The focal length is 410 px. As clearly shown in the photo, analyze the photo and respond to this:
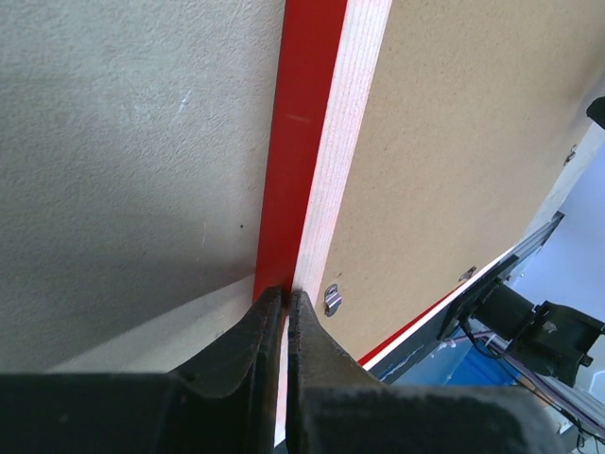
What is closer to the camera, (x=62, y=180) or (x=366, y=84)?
(x=62, y=180)

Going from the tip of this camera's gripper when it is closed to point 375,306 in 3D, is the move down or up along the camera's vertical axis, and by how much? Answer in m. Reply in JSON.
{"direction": "down", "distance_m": 0.027}

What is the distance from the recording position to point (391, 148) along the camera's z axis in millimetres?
169

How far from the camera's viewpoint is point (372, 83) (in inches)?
5.35

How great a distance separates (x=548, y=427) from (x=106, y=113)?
0.298 ft

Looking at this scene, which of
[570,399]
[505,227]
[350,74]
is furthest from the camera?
[570,399]

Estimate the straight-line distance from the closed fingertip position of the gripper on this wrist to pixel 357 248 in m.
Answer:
0.061

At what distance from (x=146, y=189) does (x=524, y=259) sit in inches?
29.52

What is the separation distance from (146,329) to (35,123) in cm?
7.6

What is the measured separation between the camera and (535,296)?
80.2cm

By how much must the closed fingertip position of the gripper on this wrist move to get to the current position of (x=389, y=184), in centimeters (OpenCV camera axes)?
(4.6, -4.5, 3.7)

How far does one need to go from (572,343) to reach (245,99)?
52.4 centimetres

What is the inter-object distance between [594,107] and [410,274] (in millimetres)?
165

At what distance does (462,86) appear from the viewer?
0.608 ft

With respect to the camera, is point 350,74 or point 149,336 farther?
point 149,336

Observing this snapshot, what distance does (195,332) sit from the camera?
0.152 meters

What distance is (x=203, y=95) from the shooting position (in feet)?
0.323

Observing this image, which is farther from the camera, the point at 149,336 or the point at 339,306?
the point at 339,306

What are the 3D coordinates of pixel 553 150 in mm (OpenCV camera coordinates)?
(237, -72, 378)

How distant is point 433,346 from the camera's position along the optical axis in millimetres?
548

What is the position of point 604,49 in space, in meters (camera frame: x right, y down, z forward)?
(0.239, -0.140, 0.316)

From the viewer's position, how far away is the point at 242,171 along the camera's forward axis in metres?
0.122

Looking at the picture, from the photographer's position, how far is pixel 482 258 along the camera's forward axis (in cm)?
41.5

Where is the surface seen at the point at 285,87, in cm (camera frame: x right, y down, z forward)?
(-0.5, -3.8, 11.2)

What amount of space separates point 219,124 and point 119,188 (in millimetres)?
30

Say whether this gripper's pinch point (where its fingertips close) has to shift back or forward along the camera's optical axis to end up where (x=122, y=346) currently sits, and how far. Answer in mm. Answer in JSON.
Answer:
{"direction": "back", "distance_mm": 19}

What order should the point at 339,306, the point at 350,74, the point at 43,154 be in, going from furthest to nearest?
the point at 339,306 → the point at 350,74 → the point at 43,154
